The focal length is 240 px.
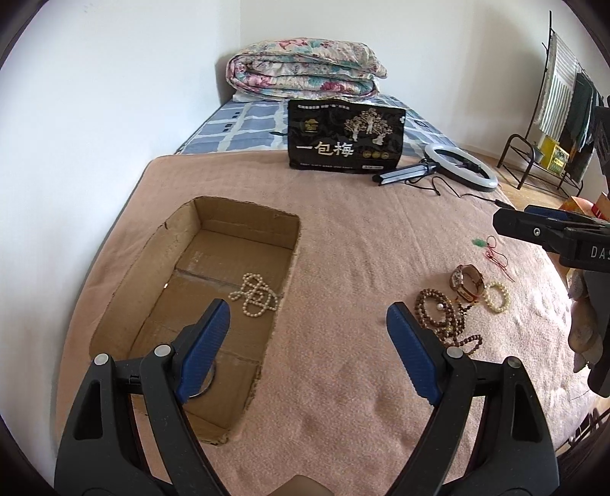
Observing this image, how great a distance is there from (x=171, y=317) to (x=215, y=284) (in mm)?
72

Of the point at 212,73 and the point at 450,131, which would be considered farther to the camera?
the point at 450,131

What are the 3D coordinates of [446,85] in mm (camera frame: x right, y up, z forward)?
(1052, 1157, 1237)

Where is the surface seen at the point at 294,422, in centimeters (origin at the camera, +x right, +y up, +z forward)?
(-1.1, -17.8, 18.1)

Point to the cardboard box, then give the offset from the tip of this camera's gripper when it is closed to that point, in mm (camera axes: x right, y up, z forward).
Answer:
[244, 221], offset (-83, 60, 183)

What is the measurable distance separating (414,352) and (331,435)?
0.570 ft

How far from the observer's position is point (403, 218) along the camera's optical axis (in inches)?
15.41

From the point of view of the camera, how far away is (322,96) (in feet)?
3.215

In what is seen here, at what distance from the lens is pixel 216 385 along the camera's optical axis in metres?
0.193

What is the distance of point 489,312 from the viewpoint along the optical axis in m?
0.259

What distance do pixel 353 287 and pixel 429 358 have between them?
0.226m

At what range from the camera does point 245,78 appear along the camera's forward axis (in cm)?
84.5

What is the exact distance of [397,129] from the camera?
0.415m

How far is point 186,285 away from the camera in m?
0.271

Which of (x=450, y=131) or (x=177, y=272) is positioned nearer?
(x=177, y=272)

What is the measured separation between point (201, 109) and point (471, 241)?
0.952 meters

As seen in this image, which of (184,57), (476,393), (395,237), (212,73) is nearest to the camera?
(476,393)

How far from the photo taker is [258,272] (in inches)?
11.50
